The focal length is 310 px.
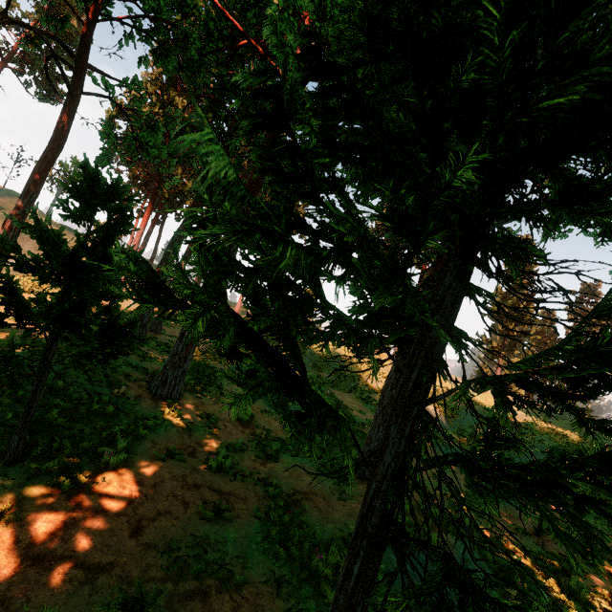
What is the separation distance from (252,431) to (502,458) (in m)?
9.24

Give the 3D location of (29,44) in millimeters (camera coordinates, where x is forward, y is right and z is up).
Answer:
(11977, -10835, 10236)

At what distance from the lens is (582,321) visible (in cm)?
224

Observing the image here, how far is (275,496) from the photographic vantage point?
7.79 meters

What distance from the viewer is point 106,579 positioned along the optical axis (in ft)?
15.6

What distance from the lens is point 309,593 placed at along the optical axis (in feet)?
18.4

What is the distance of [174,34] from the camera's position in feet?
40.3

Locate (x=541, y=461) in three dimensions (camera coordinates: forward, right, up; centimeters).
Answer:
(367, 283, -187)

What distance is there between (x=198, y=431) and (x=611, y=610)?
1321 centimetres

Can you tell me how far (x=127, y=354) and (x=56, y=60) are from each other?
1036 cm

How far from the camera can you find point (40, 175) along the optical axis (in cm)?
1172

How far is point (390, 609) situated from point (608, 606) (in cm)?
876

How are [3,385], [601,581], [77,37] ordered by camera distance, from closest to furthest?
[3,385], [601,581], [77,37]

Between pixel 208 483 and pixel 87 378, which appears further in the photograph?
pixel 87 378

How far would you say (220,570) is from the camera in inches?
218

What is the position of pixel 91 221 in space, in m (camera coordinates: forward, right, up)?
(6.48, -4.54, 1.79)

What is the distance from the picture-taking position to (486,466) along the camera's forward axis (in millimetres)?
3746

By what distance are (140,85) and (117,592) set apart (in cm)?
1565

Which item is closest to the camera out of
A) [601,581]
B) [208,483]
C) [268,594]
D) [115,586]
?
[115,586]

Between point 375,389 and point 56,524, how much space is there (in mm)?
23617

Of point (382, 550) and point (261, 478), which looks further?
point (261, 478)

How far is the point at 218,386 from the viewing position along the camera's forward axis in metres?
14.9

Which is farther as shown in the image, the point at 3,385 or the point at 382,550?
the point at 3,385
